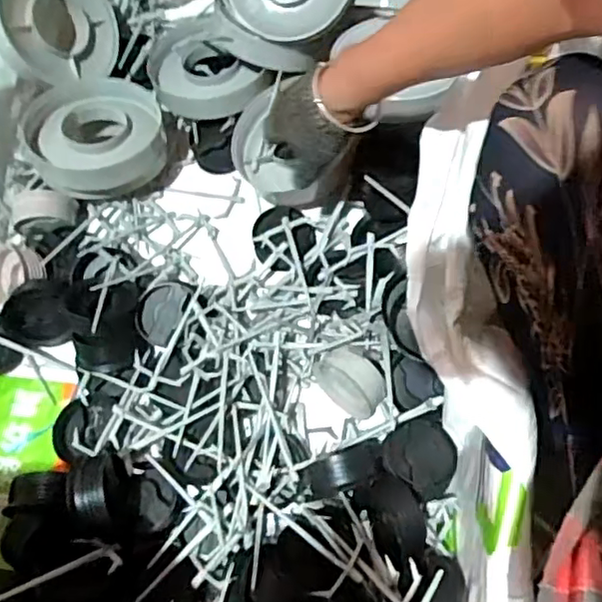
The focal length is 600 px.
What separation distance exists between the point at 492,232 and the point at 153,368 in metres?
0.41

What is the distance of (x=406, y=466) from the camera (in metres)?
0.57

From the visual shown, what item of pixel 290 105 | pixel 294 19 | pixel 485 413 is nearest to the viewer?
pixel 485 413

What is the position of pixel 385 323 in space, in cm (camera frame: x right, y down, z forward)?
(8.7, 2.3, 61.1)

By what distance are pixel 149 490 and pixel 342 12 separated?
575mm

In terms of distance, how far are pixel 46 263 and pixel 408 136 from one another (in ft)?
1.42

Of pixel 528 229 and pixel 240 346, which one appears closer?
pixel 528 229

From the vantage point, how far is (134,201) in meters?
0.75

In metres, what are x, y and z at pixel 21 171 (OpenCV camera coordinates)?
(-0.351, -0.163, 0.761)

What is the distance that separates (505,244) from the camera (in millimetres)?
380

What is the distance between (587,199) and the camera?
335 millimetres

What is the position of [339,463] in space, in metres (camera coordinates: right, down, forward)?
(0.036, 0.148, 0.549)

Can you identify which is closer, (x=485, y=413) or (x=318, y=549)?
(x=485, y=413)

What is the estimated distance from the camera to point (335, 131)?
1.649ft

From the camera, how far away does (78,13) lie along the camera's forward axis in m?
0.77

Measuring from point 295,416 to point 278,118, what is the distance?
0.30m

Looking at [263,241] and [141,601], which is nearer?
[141,601]

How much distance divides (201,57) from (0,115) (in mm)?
258

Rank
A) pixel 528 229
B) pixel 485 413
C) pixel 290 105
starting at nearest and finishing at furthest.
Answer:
1. pixel 528 229
2. pixel 485 413
3. pixel 290 105

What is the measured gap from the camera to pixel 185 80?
0.74 meters

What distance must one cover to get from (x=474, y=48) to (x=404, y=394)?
36.3 centimetres

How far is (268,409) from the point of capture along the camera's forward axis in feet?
1.97

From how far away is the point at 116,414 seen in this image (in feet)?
2.06
